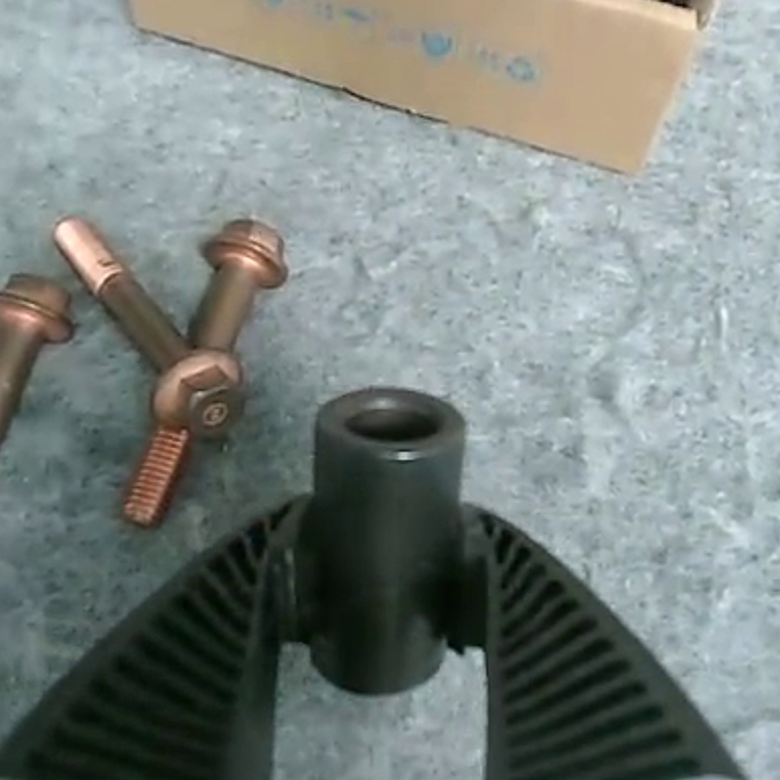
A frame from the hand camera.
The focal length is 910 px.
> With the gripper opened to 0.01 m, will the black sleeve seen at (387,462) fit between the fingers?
No.
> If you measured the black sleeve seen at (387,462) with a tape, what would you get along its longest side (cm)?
4.1 cm.
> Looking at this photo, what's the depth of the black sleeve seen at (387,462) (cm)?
11.1 cm.
